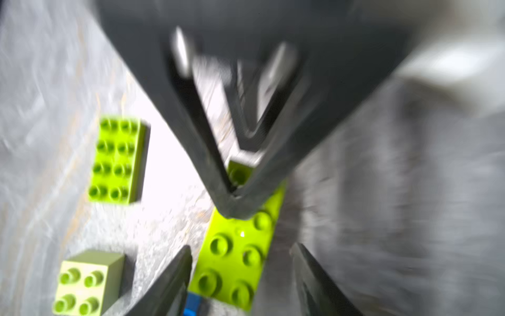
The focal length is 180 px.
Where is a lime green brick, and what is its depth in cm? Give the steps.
Location: (234, 251)
Edges: (207, 228), (269, 248)
Span in pixels = √((269 - 207)² + (248 - 228)²) = 65 px
True span ≈ 3.3 cm
Depth = focal length × true span / span in pixels = 180 × 3.3 / 65 = 9.1 cm
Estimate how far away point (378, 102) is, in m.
0.159
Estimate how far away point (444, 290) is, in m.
0.148
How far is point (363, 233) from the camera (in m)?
0.149
